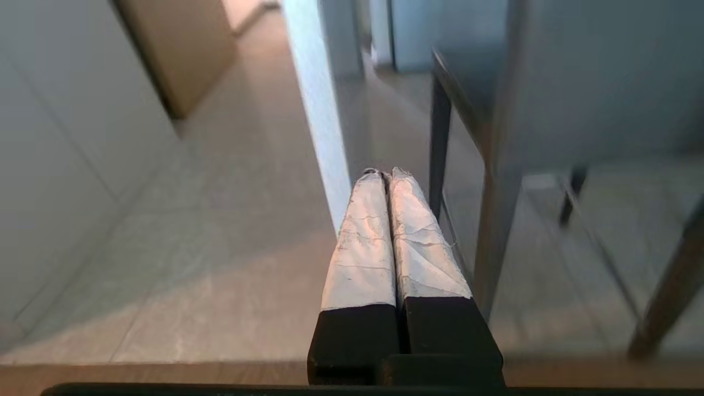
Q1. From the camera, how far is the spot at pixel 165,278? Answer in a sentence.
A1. Measured from the camera, the spot at pixel 165,278 is 112.9 centimeters away.

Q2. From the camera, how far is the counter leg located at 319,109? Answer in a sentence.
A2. Measured from the camera, the counter leg located at 319,109 is 44.4 centimeters away.

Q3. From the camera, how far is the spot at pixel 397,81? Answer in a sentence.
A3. Measured from the camera, the spot at pixel 397,81 is 205.1 centimeters away.

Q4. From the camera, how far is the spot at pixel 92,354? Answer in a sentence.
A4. Measured from the camera, the spot at pixel 92,354 is 95.6 centimeters away.

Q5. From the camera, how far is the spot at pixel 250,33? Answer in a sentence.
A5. Measured from the camera, the spot at pixel 250,33 is 325.5 centimeters away.

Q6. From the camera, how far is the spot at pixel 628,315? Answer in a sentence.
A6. Measured from the camera, the spot at pixel 628,315 is 84.7 centimeters away.

